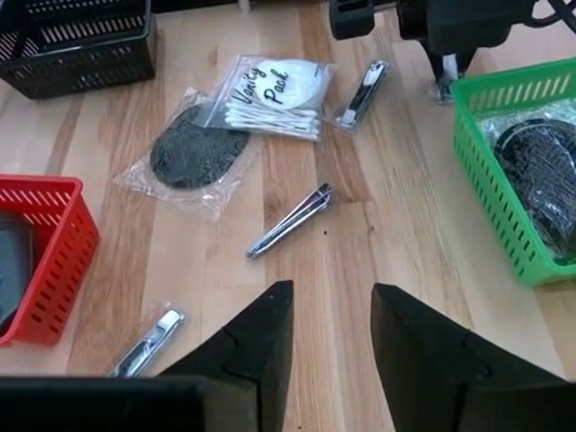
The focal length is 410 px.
So is the green tray at <525, 88> left of the fingers, or right of them? Tell me briefly.
From what I can see, right.
Robot self-check: advance 50 cm in gripper direction; still short of the green tray at <525, 88>? Reply YES or NO.
NO
Gripper-frame vertical error to the green tray at <525, 88>? Answer in centimetres. Tell me briefly.
Nudge it 4.7 cm up.
